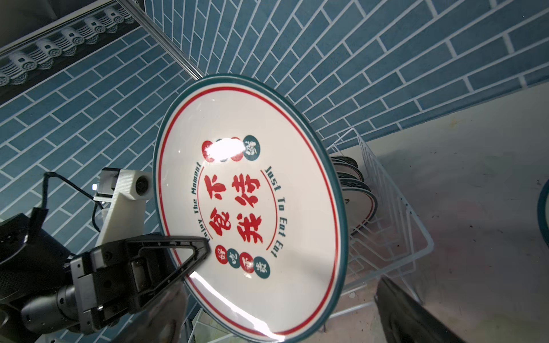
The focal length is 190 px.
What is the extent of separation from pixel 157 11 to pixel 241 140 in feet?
2.95

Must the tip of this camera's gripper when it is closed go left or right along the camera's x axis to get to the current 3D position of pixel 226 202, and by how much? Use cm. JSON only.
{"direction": "left", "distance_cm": 4.6}

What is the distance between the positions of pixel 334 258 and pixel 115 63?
3.200 feet

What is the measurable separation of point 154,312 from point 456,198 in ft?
1.29

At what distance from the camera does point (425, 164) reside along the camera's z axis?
0.38 m

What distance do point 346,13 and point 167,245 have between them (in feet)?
1.70

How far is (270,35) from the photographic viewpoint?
0.54 meters

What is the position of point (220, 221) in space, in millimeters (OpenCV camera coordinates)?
(-54, 37, 181)

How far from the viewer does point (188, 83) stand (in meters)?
0.83

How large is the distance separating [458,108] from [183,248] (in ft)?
1.94

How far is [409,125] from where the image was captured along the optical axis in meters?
0.52

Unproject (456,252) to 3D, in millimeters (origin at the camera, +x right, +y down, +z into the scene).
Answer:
(234, 89, 255)

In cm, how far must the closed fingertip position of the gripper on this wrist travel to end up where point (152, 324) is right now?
5.1

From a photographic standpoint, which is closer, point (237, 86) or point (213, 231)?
point (237, 86)

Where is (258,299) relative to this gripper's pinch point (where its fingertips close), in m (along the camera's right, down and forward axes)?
(-0.017, 0.046, 0.072)

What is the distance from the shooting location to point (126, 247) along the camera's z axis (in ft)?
0.62

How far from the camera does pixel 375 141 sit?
1.837 ft

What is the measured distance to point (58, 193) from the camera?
596 millimetres

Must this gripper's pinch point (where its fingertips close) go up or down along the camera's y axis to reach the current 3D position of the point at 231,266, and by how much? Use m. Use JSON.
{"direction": "down", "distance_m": 0.026}

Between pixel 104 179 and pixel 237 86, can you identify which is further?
pixel 104 179

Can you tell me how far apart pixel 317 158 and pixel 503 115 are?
1.421 feet

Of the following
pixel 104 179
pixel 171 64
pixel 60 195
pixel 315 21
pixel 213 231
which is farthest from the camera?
pixel 171 64

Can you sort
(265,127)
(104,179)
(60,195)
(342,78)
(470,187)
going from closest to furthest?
1. (265,127)
2. (104,179)
3. (470,187)
4. (342,78)
5. (60,195)

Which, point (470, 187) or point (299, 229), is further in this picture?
point (470, 187)

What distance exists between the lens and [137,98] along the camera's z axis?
73.0 centimetres

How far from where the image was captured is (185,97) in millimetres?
162

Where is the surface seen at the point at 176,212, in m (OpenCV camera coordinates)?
(-0.111, 0.033, 0.210)
